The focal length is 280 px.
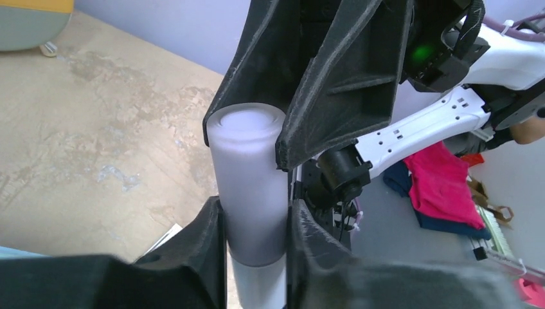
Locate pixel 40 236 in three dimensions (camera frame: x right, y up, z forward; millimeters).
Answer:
(-282, -94, 325)

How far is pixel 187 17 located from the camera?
598mm

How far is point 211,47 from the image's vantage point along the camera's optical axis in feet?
2.104

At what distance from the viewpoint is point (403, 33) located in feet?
0.418

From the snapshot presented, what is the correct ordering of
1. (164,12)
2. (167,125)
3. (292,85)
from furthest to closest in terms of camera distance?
1. (164,12)
2. (167,125)
3. (292,85)

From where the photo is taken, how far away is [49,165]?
37.5 centimetres

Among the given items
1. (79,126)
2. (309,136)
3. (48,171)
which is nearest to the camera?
(309,136)

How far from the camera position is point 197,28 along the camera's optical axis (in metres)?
0.613

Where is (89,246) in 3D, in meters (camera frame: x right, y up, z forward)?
(-0.235, -0.112, 0.342)

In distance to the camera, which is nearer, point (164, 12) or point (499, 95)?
point (499, 95)

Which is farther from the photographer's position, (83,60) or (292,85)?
(83,60)

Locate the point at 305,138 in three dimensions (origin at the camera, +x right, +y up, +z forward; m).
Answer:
(0.011, 0.007, 0.105)

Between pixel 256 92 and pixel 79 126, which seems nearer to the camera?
pixel 256 92

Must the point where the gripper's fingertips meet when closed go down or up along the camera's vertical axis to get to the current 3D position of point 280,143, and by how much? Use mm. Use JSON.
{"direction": "up", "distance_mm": 30}

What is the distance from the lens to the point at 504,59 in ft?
1.010

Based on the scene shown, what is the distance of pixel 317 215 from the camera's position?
520 millimetres

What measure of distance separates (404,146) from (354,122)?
1.097 ft

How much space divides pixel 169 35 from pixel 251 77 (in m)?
0.603

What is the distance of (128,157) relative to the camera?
43.5 cm

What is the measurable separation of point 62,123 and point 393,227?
0.651 m

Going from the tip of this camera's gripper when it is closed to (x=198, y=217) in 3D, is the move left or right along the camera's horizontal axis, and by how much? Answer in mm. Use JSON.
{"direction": "left", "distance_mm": 23}

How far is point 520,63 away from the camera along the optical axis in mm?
319

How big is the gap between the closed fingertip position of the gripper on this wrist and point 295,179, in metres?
0.418

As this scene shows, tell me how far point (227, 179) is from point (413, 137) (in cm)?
40.0

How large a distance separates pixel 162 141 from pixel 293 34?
1.287ft

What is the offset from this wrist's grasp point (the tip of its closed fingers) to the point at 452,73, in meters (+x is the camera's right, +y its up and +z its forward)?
(0.162, 0.098, 0.091)

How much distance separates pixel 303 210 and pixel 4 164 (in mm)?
431
